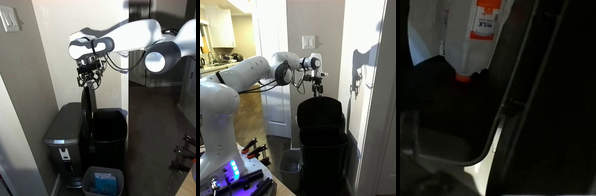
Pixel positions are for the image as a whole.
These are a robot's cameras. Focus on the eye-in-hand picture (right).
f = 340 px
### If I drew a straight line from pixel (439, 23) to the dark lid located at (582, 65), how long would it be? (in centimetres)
roughly 55.5 centimetres

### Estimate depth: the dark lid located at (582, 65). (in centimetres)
roughly 38.9 centimetres

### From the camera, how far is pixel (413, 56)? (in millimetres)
roughly 819 millimetres

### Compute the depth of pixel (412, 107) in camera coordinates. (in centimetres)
roughly 64.3 centimetres

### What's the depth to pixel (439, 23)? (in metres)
roughly 0.864 metres

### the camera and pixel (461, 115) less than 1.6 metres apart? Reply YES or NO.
YES

